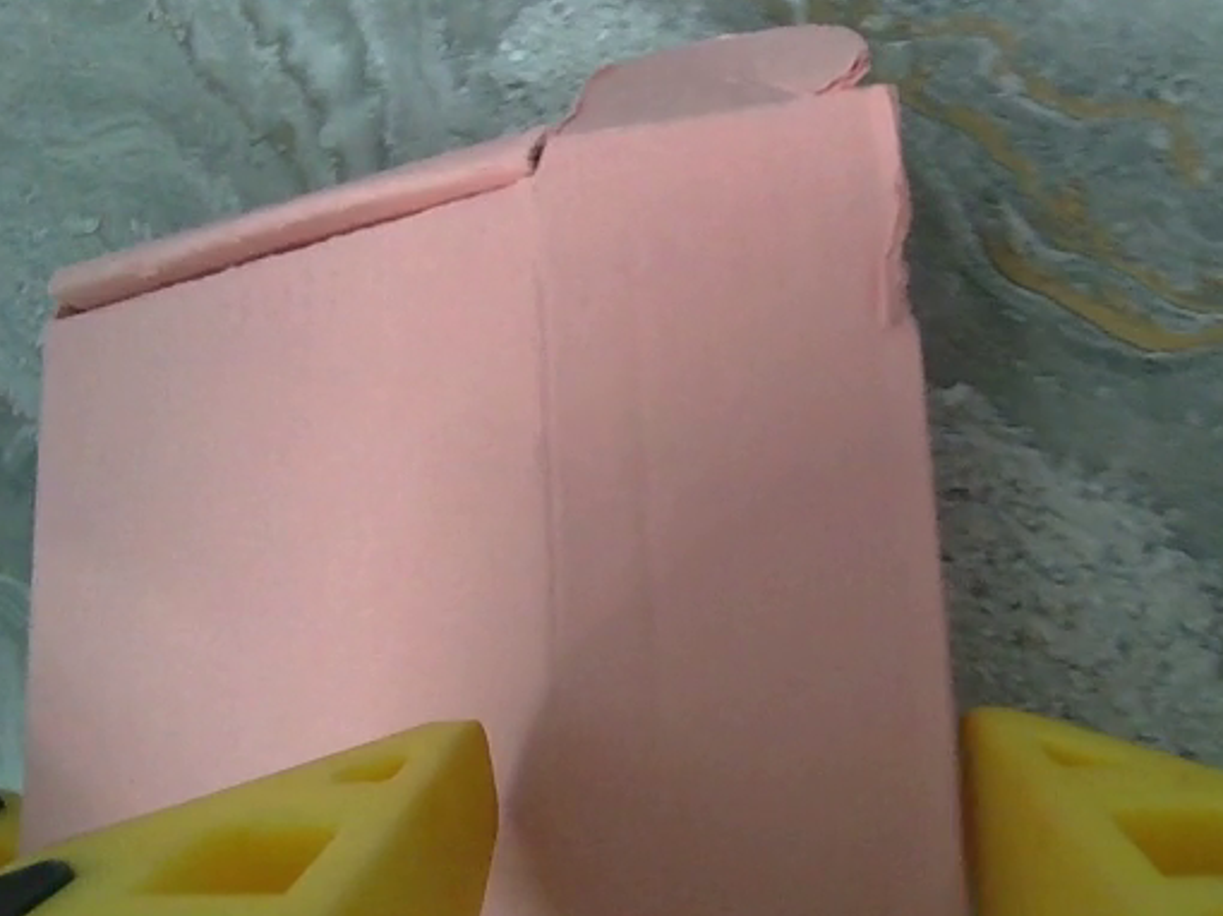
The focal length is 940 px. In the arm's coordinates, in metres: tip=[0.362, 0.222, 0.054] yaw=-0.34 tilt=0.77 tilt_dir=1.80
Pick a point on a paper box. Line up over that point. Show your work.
Paper box: at (665, 552)
Going straight down, the gripper lands at: (723, 760)
Offset right in the image: about -0.005 m
Offset up in the image: about 0.020 m
Image right, in the arm's axes = (cos(yaw), sin(yaw)) = (cos(-0.34), sin(-0.34)) = (0.943, -0.333)
Image up, in the arm's axes = (-sin(yaw), cos(yaw)) = (0.333, 0.943)
Move = offset right * image right + offset up * image up = -0.005 * (0.943, -0.333) + 0.020 * (0.333, 0.943) = (0.002, 0.021) m
Target = tip + move = (0.362, 0.222) + (0.002, 0.021) = (0.364, 0.243) m
Distance to move = sqrt(0.002^2 + 0.021^2) = 0.021 m
Already lined up (within 0.02 m)? 0.021 >= 0.02, so no
